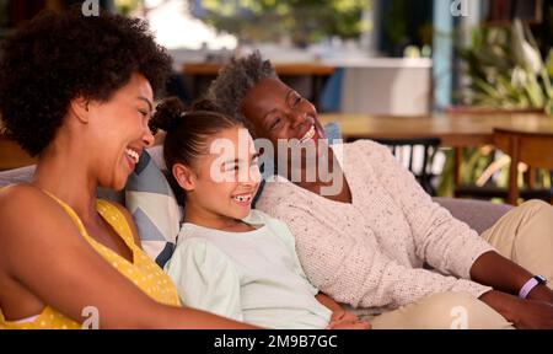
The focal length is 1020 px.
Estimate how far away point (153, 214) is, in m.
1.991
